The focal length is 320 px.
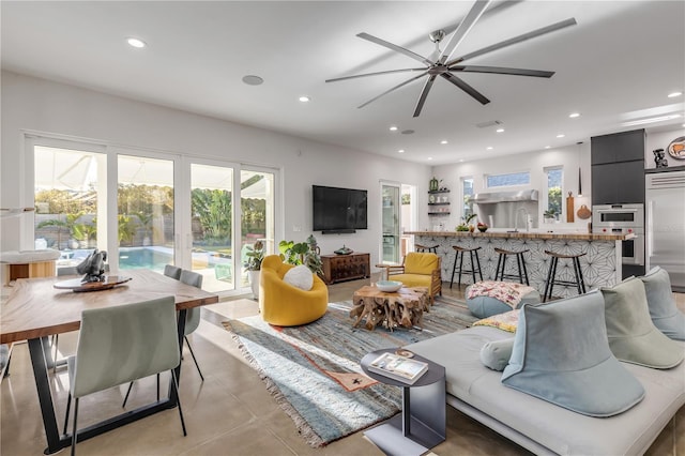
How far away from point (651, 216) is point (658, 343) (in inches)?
194

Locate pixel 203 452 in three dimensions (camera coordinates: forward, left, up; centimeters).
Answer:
(176, 76, -122)

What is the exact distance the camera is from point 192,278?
273 centimetres

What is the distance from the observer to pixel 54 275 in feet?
11.8

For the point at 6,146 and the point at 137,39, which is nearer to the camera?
the point at 137,39

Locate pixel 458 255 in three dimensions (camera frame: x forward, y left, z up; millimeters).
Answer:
(6172, -2214, -520)

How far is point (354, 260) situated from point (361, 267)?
26 centimetres

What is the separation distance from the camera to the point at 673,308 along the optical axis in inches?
97.0

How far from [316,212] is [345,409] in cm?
462

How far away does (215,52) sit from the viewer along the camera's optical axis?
3.15 metres

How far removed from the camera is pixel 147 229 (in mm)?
4609

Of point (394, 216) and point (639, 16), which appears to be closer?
point (639, 16)

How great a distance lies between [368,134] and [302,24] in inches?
136

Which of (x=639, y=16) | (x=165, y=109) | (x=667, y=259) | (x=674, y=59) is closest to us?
(x=639, y=16)

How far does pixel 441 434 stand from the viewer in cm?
185

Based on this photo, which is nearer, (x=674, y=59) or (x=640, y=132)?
(x=674, y=59)

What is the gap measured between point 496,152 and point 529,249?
3.32 meters

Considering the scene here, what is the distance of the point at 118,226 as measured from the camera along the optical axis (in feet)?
14.2

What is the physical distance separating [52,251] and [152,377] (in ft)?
6.67

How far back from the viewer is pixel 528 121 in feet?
17.5

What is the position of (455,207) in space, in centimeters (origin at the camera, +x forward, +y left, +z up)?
(880, -307, 57)

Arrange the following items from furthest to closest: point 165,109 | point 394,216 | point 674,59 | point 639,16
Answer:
point 394,216 > point 165,109 > point 674,59 > point 639,16

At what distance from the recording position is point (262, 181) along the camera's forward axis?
592 cm
